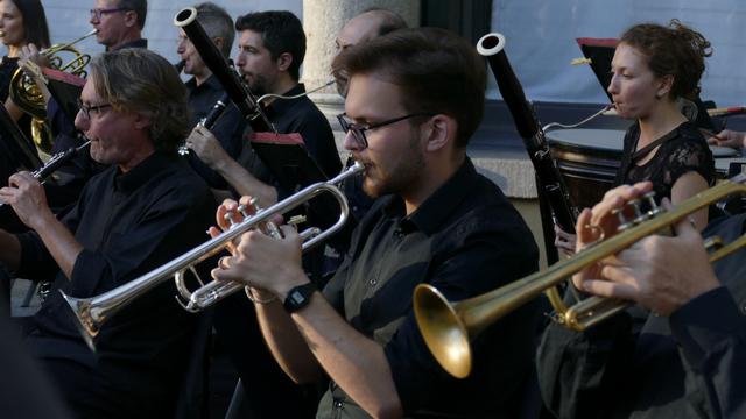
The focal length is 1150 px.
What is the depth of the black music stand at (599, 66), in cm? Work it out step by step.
Edge pixels: (617, 39), (610, 101)
Actual size ≈ 22.9 cm
Size in pixels = √((617 − 610)² + (101 − 39)²) = 62 px
Distance = focal length × actual size ÷ size in pixels = 1150 × 22.9 ÷ 62 = 424.8 cm
